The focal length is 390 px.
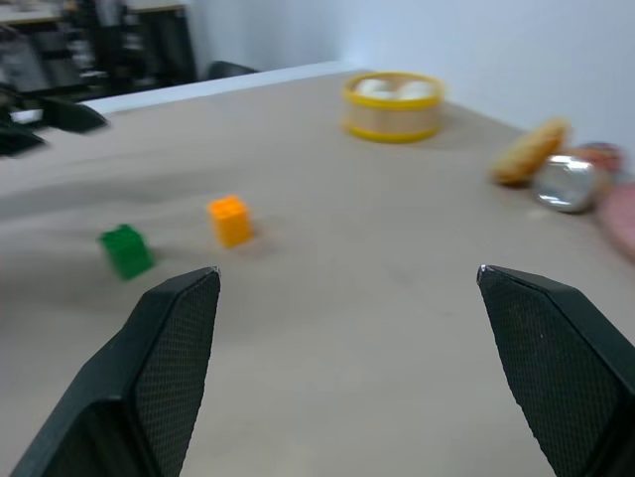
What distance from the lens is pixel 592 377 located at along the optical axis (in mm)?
62

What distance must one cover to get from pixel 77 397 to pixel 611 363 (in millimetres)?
80

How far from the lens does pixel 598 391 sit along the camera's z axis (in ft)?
0.198

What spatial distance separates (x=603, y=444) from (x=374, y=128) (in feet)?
1.868

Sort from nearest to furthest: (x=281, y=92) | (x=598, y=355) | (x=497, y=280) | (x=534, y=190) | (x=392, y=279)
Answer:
(x=598, y=355) < (x=497, y=280) < (x=392, y=279) < (x=534, y=190) < (x=281, y=92)

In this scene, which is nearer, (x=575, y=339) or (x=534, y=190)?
(x=575, y=339)

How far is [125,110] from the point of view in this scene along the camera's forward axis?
0.761m

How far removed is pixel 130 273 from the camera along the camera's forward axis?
0.360 metres

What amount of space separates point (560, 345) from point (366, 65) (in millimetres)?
906

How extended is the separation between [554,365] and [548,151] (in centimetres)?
45.7

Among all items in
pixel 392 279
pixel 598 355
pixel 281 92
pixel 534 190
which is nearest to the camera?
pixel 598 355

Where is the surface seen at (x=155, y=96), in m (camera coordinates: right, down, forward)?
(-0.329, -0.297, 0.819)

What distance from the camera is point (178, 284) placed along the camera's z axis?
8.0cm

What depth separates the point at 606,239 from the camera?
1.271 ft

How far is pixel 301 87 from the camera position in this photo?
0.837 metres

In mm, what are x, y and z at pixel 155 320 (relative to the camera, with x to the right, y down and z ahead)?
(-27, 14, 68)

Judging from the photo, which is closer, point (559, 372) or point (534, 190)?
point (559, 372)

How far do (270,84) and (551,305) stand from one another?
867 mm

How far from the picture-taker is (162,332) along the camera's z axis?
0.066 metres

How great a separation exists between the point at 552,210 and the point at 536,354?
42.5cm

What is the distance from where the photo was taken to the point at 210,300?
93 mm

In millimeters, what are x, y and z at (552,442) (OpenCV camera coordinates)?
(44, 37, 71)

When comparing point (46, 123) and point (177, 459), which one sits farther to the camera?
point (46, 123)
